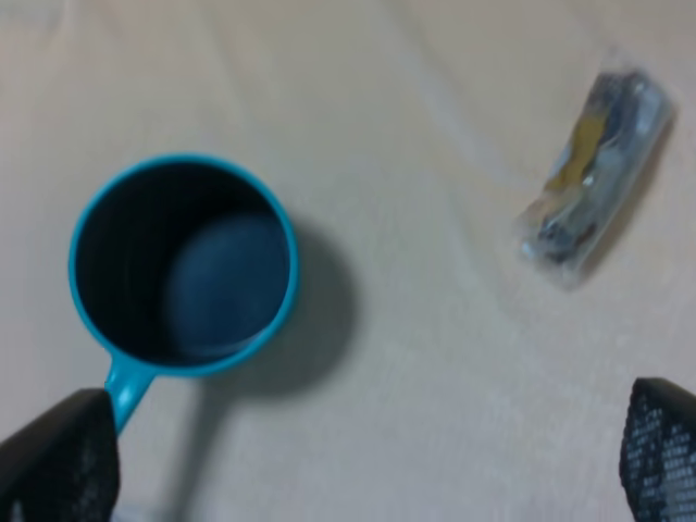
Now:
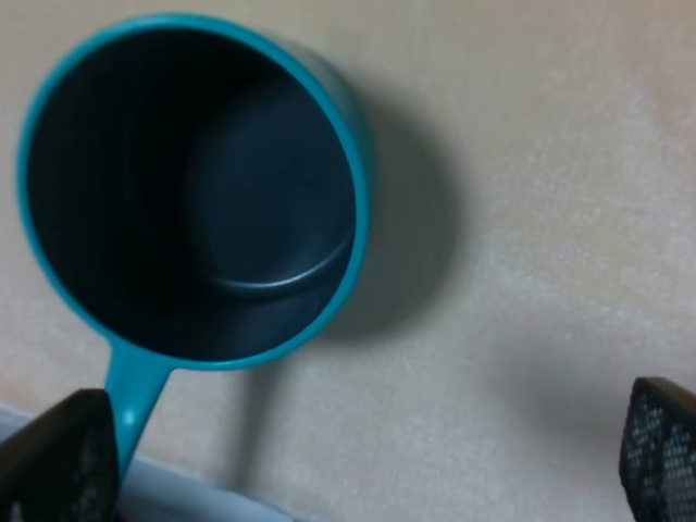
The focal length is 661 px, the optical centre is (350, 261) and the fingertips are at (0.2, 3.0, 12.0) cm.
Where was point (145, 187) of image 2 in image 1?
[140, 274]
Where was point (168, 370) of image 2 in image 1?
[151, 375]
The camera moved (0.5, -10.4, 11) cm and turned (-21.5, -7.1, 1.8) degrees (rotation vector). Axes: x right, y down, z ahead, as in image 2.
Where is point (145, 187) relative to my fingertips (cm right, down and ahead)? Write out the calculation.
Same point in image 1: (140, 274)
Lens distortion: small
Corrected for the turn = (140, 274) rotated by (21.5, 7.1, -1.8) degrees = (214, 25)
Shift in y = 25 − 187 = -162 px
Pixels from centre = 25 − 261 = -236 px
Depth = (focal length × move down − pixels from centre × move ahead) ÷ shift = (661 × (-10.4) − (-236) × 11) ÷ (-162) = (-6874.4 − (-2596)) ÷ (-162) = -4278.4 ÷ (-162) = 26.4 cm
Right of the camera = (x − centre x) × depth ÷ focal length = (145 − 350) × 26.4 ÷ 661 = -8.2 cm
Down from the camera = (y − centre y) × depth ÷ focal length = (187 − 261) × 26.4 ÷ 661 = -3.0 cm
From the fingertips = (right, down, depth) − fingertips = (-8.2, -3.0, 26.4) − (0.2, 3.0, 12.0) = (-8.4, -6.0, 14.4) cm
Between the fingers? no
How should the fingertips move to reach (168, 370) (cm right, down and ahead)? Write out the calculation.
Same point in image 1: (151, 375)
Lens distortion: small
Corrected for the turn = (151, 375) rotated by (21.5, 7.1, -1.8) degrees = (237, 129)
Shift in y = 129 − 370 = -241 px
Pixels from centre = 129 − 261 = -132 px
Depth = (focal length × move down − pixels from centre × move ahead) ÷ shift = (661 × (-10.4) − (-132) × 11) ÷ (-241) = (-6874.4 − (-1452)) ÷ (-241) = -5422.4 ÷ (-241) = 22.5 cm
Right of the camera = (x − centre x) × depth ÷ focal length = (168 − 350) × 22.5 ÷ 661 = -6.2 cm
Down from the camera = (y − centre y) × depth ÷ focal length = (370 − 261) × 22.5 ÷ 661 = 3.7 cm
From the fingertips = (right, down, depth) − fingertips = (-6.2, 3.7, 22.5) − (0.2, 3.0, 12.0) = (-6.4, 0.7, 10.5) cm
Between the fingers? no
